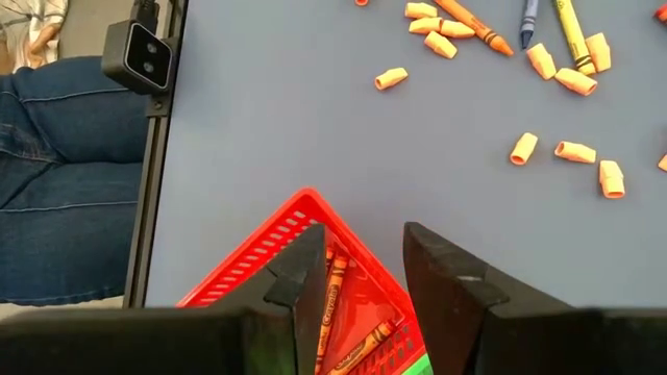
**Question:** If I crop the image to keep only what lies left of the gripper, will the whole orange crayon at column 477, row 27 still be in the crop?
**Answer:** no

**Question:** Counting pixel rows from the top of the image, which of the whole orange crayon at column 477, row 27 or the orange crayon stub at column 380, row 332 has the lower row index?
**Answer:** the whole orange crayon

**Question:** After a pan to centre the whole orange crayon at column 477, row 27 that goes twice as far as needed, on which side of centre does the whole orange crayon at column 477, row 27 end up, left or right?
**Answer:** left

